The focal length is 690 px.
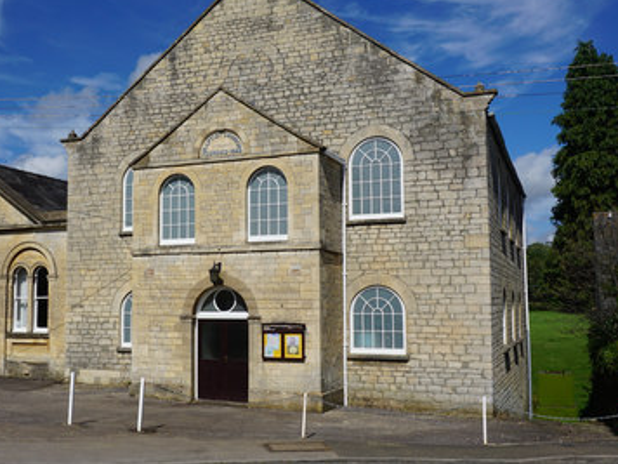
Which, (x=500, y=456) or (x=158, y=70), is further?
(x=158, y=70)

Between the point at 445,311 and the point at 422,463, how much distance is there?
21.3ft

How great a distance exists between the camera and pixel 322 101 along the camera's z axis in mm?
19940

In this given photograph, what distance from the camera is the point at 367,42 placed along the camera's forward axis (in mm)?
19605

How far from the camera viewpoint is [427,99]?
18.9 m

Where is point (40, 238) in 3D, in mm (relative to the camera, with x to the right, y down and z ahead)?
(-9675, 243, 23822)

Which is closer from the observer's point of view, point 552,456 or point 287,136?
point 552,456

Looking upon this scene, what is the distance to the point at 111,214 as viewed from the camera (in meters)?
21.7

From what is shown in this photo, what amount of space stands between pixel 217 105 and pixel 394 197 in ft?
18.1

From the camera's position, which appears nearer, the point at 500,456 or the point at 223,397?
the point at 500,456

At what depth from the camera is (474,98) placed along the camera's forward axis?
18.5m

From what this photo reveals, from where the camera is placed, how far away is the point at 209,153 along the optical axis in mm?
19140

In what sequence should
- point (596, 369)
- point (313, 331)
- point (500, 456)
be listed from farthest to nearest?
point (596, 369) > point (313, 331) > point (500, 456)

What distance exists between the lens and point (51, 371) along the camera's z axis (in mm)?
23227

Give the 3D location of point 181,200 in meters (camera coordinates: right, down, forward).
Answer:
(-3.67, -0.91, 19.50)

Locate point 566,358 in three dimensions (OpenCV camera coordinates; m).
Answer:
(14.22, 7.09, 40.79)

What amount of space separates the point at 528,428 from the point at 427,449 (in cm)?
433

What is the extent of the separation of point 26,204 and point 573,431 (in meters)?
18.9

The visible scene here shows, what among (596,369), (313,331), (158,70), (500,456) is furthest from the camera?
(596,369)

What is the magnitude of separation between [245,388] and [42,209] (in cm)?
1319

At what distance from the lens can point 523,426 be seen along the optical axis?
17078mm

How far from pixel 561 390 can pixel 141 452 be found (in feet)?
83.4

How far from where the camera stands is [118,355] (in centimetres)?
2132
